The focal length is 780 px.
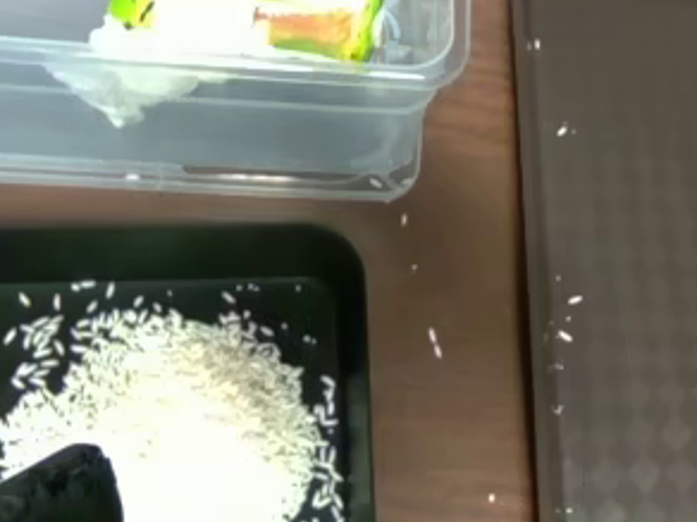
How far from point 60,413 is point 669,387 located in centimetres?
26.4

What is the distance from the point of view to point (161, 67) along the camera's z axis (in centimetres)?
29.0

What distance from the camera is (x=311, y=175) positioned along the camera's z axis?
0.383 metres

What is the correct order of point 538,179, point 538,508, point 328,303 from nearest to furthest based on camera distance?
point 538,508, point 328,303, point 538,179

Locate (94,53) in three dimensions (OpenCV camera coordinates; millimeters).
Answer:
(-89, -74, 287)

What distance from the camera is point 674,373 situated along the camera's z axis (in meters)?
0.352

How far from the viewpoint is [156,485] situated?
327 millimetres

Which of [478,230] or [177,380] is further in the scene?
[478,230]

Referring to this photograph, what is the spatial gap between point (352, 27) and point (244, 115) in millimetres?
103

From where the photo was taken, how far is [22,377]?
1.120ft

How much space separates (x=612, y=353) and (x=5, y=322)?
0.870 feet

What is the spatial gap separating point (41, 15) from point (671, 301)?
348 mm

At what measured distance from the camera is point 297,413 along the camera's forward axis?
0.339 meters

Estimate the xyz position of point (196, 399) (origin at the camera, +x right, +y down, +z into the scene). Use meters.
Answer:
(-0.061, 0.057, 0.339)

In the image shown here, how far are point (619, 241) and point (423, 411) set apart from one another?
13.0 cm

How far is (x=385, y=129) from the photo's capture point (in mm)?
330

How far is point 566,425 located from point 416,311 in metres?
0.085

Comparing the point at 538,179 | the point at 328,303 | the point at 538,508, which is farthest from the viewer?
the point at 538,179

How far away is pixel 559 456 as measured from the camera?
13.28 inches

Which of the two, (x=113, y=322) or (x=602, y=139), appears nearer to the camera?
(x=113, y=322)

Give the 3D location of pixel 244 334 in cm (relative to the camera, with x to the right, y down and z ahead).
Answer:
(-4.3, 3.2, 35.2)

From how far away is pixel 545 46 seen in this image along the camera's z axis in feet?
1.366

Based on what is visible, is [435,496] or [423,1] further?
[423,1]
